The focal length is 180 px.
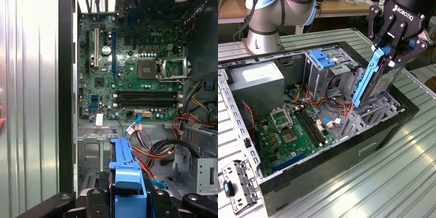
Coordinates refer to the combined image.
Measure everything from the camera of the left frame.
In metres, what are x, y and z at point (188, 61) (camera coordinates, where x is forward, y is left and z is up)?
(0.405, -0.180, 0.109)

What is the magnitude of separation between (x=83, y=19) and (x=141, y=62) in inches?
6.51

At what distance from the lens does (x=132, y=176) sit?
0.378 feet

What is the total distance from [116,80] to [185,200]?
0.340 m

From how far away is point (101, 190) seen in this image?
10.7cm

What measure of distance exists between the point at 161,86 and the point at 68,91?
24.0 cm

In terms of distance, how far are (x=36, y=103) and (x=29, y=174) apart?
0.175 metres

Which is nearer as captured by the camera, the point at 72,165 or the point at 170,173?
the point at 72,165

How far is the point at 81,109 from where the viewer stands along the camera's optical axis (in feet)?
1.363

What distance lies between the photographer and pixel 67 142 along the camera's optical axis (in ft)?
0.880

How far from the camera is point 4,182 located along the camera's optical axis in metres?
0.439

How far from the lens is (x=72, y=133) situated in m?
0.272

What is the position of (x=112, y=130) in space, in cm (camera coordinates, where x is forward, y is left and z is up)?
(37.7, -0.7, -4.4)

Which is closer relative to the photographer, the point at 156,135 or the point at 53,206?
the point at 53,206

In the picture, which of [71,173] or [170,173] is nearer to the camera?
[71,173]

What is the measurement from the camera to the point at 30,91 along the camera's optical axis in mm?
436

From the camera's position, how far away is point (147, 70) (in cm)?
41.8
